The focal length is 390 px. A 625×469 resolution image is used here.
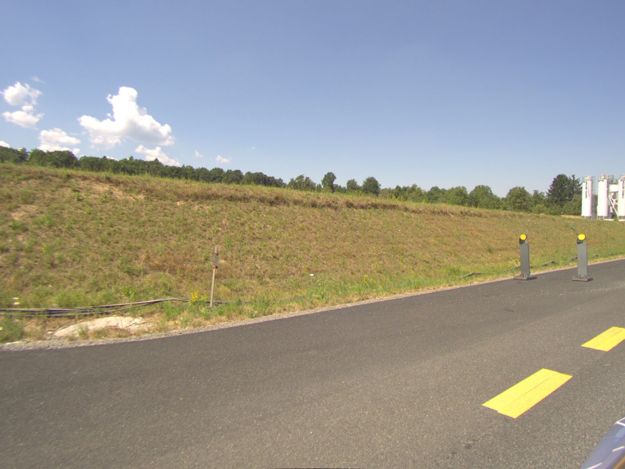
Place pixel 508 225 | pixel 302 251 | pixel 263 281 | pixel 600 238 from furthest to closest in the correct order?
1. pixel 600 238
2. pixel 508 225
3. pixel 302 251
4. pixel 263 281

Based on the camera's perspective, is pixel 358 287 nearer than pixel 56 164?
Yes

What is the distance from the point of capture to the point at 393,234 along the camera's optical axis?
17.2 m

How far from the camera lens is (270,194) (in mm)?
15691

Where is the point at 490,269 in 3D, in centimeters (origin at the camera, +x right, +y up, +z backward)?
(776, -147, -1682)

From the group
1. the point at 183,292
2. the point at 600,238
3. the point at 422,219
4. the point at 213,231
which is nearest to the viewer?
the point at 183,292

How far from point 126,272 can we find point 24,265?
1978mm

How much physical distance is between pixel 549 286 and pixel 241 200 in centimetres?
1018

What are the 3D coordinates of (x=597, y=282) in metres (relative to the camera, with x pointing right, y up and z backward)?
(8.47, -1.38, -11.42)

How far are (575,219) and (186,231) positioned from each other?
40311 mm

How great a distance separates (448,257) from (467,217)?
8.10 m

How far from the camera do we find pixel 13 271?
8.24 m

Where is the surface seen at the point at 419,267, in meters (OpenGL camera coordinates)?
(4.18, -1.24, -15.06)

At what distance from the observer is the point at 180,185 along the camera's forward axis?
1369 centimetres

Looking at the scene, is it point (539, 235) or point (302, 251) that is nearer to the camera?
point (302, 251)

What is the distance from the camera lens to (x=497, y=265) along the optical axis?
18.2 meters

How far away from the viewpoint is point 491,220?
25.8 m

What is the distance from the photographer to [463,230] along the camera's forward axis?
71.2ft

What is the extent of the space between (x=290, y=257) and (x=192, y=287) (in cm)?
365

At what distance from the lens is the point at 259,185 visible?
16.2 m

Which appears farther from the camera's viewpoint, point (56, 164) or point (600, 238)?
point (600, 238)

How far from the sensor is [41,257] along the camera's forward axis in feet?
28.6

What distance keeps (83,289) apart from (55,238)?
6.89 feet
